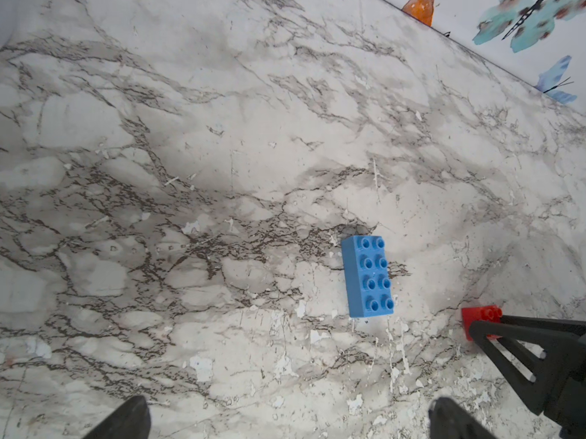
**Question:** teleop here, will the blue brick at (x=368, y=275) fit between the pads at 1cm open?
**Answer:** no

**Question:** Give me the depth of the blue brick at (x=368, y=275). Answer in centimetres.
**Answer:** ~24.0cm

